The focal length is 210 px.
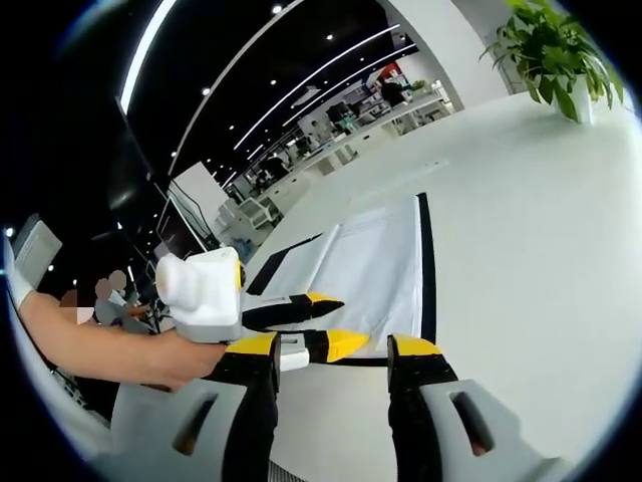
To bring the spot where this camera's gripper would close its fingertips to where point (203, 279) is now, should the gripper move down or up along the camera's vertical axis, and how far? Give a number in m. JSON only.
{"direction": "up", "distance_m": 0.036}

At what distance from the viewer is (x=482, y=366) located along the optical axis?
0.376 ft

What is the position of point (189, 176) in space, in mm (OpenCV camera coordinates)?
(-3200, -1584, 3856)

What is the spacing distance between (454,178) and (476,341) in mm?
323

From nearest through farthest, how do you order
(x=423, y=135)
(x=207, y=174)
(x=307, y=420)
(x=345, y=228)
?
(x=307, y=420)
(x=345, y=228)
(x=423, y=135)
(x=207, y=174)

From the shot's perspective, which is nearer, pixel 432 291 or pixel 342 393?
pixel 342 393

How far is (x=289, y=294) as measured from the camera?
38.1cm

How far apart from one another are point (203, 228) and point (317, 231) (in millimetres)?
4323

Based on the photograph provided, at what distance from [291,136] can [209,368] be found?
20.389 feet

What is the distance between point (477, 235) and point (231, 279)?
0.271 metres

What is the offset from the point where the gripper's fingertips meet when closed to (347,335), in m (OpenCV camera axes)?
(0.013, 0.026, 0.067)

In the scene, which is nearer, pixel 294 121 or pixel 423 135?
pixel 423 135

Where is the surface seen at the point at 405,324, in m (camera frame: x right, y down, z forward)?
(0.074, 0.076, 0.185)

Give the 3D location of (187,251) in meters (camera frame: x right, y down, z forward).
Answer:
(-0.537, 0.021, 0.667)

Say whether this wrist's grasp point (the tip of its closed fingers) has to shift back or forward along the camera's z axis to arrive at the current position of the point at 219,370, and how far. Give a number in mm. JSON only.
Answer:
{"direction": "back", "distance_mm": 57}

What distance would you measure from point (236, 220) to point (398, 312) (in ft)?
12.827

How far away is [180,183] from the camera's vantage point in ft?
12.015

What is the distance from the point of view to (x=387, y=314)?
208mm

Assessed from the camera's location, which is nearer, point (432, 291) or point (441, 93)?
point (432, 291)

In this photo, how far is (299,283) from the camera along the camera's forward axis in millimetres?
388

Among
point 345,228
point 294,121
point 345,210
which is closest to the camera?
point 345,228

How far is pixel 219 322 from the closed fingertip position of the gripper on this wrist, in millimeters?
90

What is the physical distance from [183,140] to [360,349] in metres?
4.349

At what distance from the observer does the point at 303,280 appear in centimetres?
38.2

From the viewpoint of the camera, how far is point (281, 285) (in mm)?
438

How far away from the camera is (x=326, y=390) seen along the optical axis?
0.187 m

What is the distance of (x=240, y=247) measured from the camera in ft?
12.597
